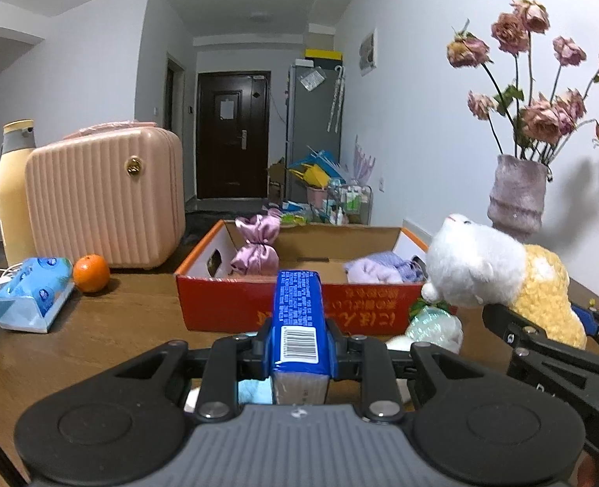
[request] how far is the spot at (116,165) from the spot at (461,147) in real life
[A] 114.1 centimeters
[B] 500.8 centimeters
[C] 54.4 centimeters
[D] 239.0 centimeters
[reply] A
[request] How far off is the spot at (461,147) from whoever took this picture?
[A] 58.2 centimeters
[B] 99.1 centimeters
[reply] B
[request] What's the depth of the spot at (97,218) in this frame?
[A] 39.3 centimeters
[B] 13.6 centimeters
[C] 8.0 centimeters
[D] 23.1 centimeters
[reply] A
[request] Distance of the spot at (116,165) from the lens?
[A] 37.3 centimeters
[B] 17.5 centimeters
[reply] A
[request] Find the distance between the spot at (97,218) and the spot at (543,269).
[A] 93.2 centimeters
[B] 157.9 centimeters
[C] 55.0 centimeters
[D] 32.5 centimeters
[reply] C
